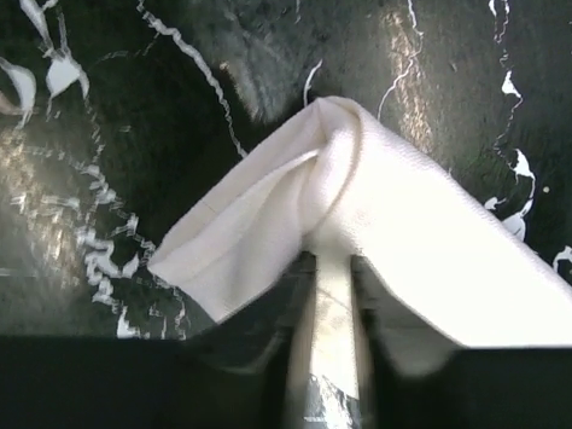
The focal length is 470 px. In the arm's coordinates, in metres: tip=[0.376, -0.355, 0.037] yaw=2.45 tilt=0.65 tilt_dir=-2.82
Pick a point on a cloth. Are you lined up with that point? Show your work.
Cloth: pixel (333, 184)
Going straight down, the gripper lands at: (323, 256)
Error right in the image: about 0.003 m
Error up in the image: about 0.025 m
Image right, in the arm's axes = (cos(yaw), sin(yaw)) = (cos(2.45), sin(2.45)) = (-0.770, 0.638)
Image up, in the arm's axes = (-sin(yaw), cos(yaw)) = (-0.638, -0.770)
Move = error right * image right + error up * image up = 0.003 * (-0.770, 0.638) + 0.025 * (-0.638, -0.770) = (-0.018, -0.017) m
New position = tip + move = (0.376, -0.355) + (-0.018, -0.017) = (0.358, -0.372) m
Distance to move = sqrt((-0.018)^2 + (-0.017)^2) = 0.025 m
Lined up (within 0.02 m)? 0.025 >= 0.02, so no
